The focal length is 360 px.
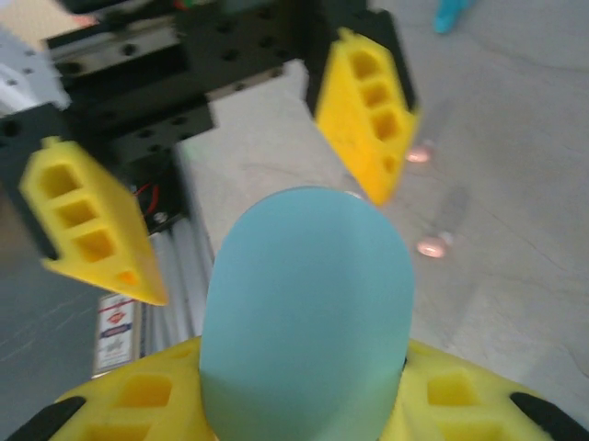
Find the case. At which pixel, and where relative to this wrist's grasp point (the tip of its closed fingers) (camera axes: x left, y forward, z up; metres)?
(308, 303), offset (-0.002, -0.025, 0.020)

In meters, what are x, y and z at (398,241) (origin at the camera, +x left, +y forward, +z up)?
(-0.020, 0.067, -0.004)

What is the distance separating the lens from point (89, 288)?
0.464m

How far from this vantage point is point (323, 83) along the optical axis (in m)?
0.154

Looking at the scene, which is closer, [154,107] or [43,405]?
[154,107]

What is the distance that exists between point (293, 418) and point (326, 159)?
1.107 ft

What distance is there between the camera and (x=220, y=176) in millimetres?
443

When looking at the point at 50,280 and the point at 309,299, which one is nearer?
the point at 309,299

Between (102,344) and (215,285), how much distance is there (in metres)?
0.391

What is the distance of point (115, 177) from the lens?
0.142 m

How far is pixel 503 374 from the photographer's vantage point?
0.822 ft

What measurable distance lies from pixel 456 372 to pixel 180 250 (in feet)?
1.277

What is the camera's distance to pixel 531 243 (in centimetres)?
27.5

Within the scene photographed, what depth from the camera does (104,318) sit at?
0.402m

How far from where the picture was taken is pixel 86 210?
12.0 cm

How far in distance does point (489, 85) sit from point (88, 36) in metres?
0.344

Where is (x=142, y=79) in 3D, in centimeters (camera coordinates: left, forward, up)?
(5.8, 14.2, 5.6)
